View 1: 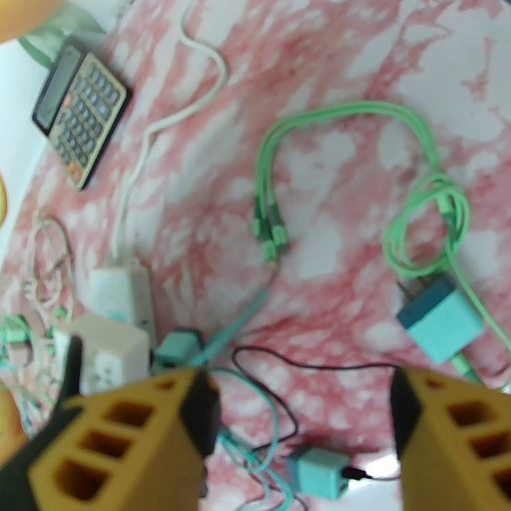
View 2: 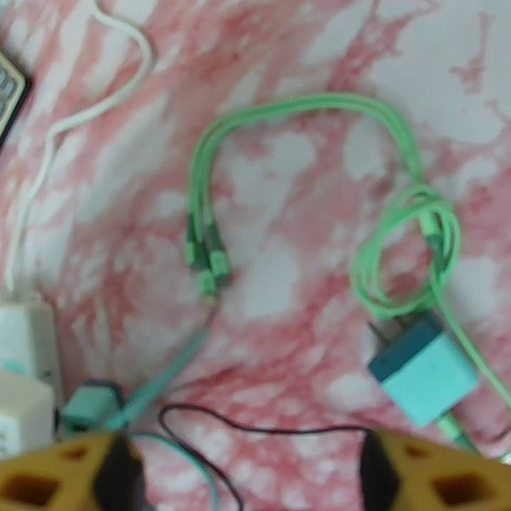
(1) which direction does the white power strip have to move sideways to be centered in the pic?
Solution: right
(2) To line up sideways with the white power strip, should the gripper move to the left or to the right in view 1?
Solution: left
